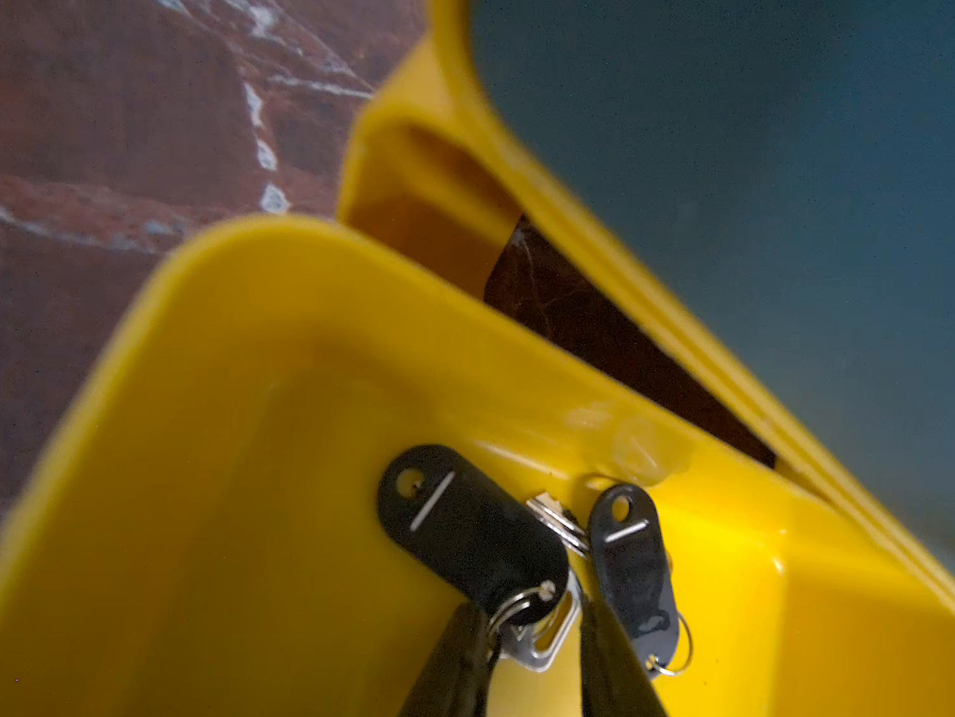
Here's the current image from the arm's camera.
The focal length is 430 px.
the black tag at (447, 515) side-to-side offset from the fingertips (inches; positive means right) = -0.8
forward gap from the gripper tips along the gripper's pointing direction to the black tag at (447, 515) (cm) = 1.3
